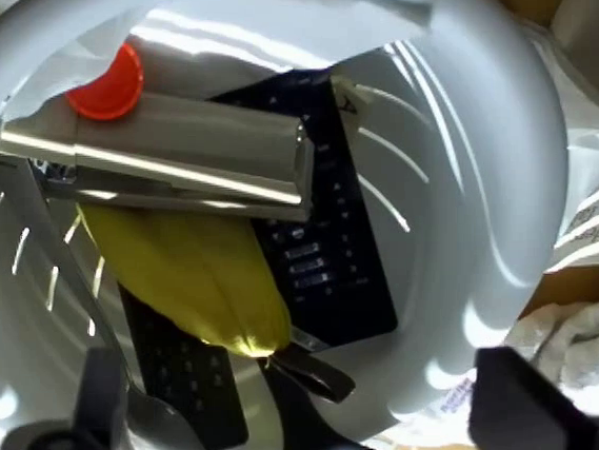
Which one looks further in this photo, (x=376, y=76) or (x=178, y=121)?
(x=376, y=76)

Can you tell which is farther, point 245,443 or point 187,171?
point 245,443

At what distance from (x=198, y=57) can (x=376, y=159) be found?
10.6 cm

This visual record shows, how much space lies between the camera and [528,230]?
32.2 centimetres

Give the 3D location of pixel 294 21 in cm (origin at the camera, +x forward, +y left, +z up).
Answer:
(27.7, 0.3, 7.0)

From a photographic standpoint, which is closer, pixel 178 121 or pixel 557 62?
pixel 178 121

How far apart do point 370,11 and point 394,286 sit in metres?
0.146

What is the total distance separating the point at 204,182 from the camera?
31.4 cm

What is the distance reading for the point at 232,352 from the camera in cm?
34.7

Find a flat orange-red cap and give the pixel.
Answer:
(106,85)

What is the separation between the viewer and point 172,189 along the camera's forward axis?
327 millimetres

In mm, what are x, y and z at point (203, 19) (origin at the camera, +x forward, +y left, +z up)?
(279, 35, 73)

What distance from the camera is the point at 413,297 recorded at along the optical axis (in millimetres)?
370

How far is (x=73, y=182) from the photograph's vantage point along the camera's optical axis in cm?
32.7

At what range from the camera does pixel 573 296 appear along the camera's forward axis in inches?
22.93

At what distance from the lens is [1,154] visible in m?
0.302

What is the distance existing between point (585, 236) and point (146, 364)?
304mm

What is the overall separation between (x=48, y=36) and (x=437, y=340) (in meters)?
0.214
